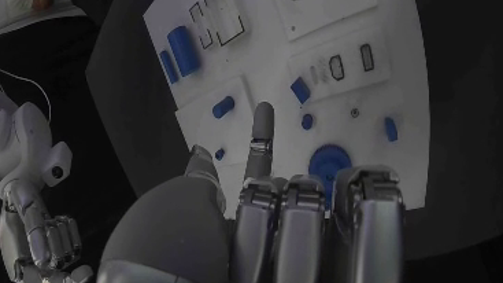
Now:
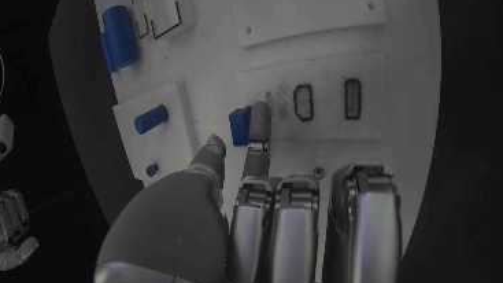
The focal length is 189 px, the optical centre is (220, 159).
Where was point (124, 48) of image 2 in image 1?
[188, 59]
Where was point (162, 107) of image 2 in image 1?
[228, 98]
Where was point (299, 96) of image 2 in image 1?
[333, 64]
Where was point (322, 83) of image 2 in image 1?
[346, 51]
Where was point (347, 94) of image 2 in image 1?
[363, 55]
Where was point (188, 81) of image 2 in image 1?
[248, 74]
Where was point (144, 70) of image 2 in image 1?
[207, 74]
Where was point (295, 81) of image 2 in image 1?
[329, 55]
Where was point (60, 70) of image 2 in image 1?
[104, 99]
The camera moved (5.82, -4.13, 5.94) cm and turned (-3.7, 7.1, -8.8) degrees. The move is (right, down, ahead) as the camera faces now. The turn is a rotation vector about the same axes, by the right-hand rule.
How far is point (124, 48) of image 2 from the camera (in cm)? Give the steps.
Match in image 1: (188, 59)
Lens distortion: too large to triangulate
Estimated depth ≈ 19.4 cm
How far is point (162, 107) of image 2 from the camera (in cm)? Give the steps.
Match in image 1: (228, 98)
Lens distortion: too large to triangulate
Estimated depth ≈ 20.2 cm
